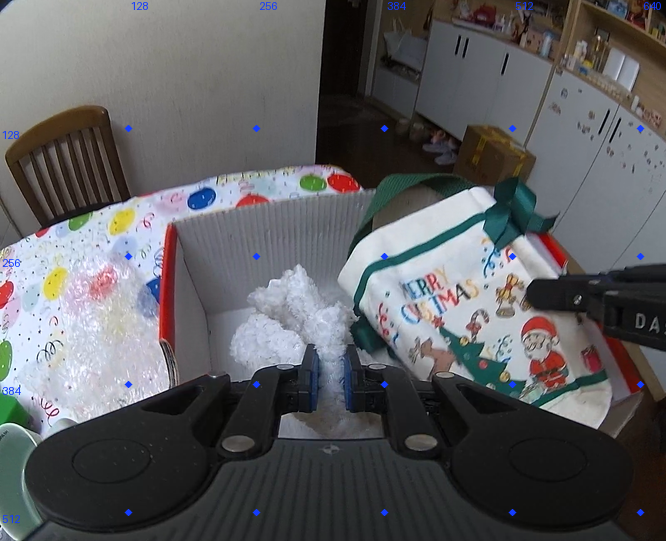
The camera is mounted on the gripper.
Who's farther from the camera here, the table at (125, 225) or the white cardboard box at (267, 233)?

the table

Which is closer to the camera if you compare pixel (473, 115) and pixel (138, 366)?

pixel (138, 366)

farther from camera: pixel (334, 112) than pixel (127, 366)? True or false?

true

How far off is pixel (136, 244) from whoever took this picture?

30.6 centimetres

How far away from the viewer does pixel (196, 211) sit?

34.6 centimetres

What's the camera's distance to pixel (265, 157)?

113.4 centimetres

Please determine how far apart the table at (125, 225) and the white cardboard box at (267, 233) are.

24.3 centimetres

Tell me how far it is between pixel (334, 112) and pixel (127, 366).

259.8 centimetres

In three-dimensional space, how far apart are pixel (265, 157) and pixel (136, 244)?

93.3 centimetres

